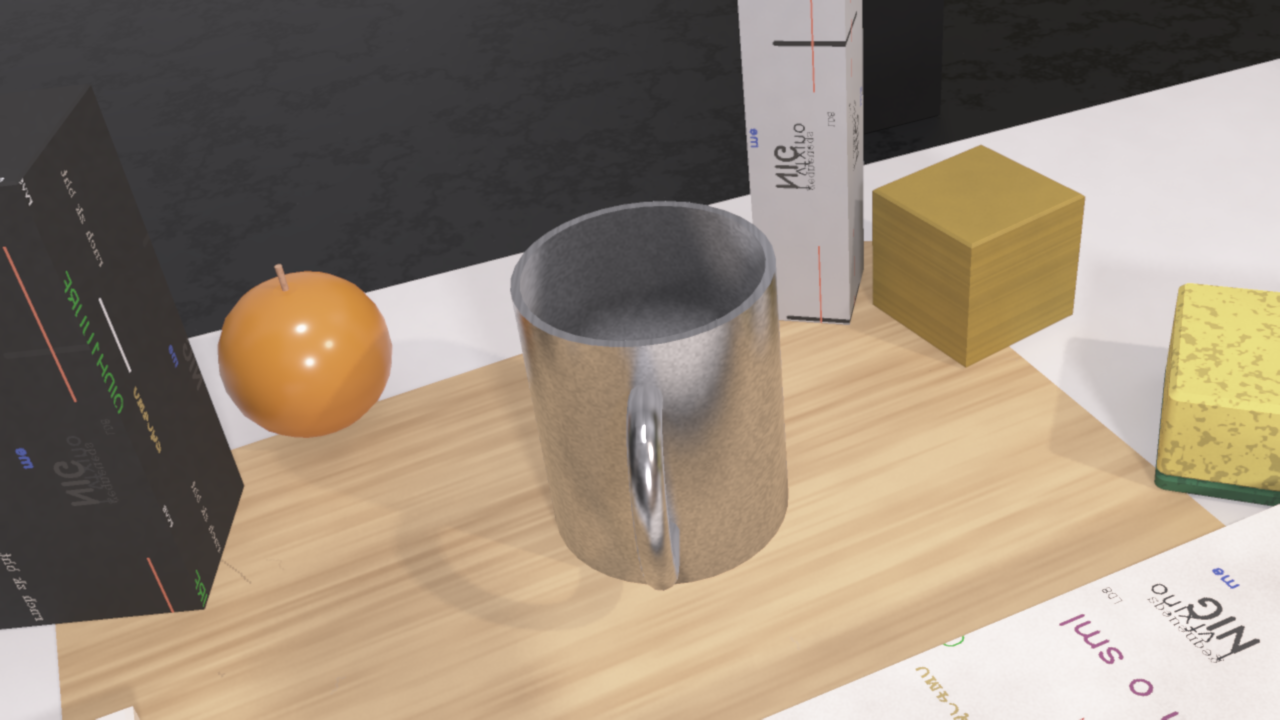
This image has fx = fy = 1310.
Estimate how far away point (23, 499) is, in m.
0.407
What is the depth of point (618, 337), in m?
0.460
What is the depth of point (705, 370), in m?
0.378
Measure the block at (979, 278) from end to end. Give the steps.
True span ≈ 8.8 cm
Endpoints: (979, 145), (979, 361)
Apparent span = 361 - 145 = 216 px
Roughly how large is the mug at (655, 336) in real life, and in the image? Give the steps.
True span ≈ 12.5 cm
Endpoints: (629, 204), (703, 578)
Apparent span = sqrt((703 - 629)^2 + (578 - 204)^2) = 381 px
